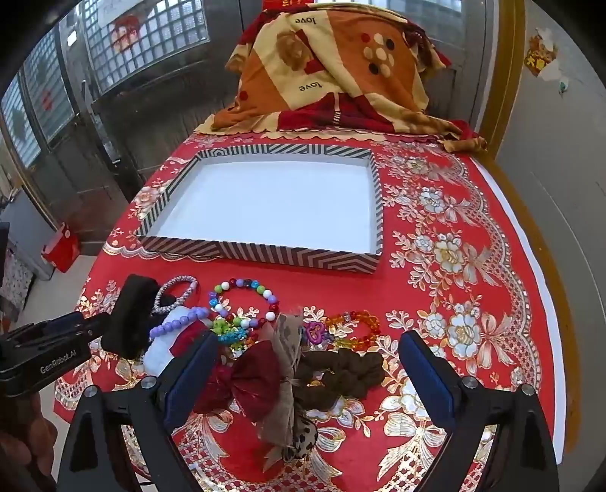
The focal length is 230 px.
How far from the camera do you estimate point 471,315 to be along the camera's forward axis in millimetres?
217

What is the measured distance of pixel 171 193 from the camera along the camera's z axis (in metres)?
0.33

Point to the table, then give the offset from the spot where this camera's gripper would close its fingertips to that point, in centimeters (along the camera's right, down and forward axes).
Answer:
[473, 265], offset (22.4, -4.1, 12.5)

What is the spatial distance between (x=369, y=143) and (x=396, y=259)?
30.8cm

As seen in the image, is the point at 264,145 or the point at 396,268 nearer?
the point at 396,268

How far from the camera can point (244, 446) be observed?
0.535ft

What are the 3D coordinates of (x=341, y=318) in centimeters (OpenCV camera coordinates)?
(3.6, 5.0, 22.8)

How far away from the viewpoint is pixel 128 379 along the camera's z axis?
194 millimetres

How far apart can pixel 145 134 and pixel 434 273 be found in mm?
1210

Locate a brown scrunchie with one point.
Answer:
(341, 372)

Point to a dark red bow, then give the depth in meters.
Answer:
(249, 382), 0.167 meters

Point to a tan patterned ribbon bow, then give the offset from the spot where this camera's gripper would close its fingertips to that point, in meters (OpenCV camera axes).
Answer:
(287, 363), offset (-0.016, 0.042, 0.053)

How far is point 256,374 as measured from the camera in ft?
0.55

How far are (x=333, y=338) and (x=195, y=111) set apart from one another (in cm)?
95.7

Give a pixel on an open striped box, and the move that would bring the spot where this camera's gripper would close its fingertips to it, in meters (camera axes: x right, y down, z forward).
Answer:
(181, 186), offset (-0.221, -0.184, 0.227)

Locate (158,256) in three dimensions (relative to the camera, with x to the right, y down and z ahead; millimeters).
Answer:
(-213, -17, 291)

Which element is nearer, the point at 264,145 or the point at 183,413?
the point at 183,413

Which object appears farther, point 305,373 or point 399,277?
point 399,277

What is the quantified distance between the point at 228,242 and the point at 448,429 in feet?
0.81

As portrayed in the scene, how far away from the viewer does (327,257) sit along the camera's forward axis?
0.24 meters

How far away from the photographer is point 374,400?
0.600 feet

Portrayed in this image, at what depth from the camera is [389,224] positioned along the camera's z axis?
0.30m
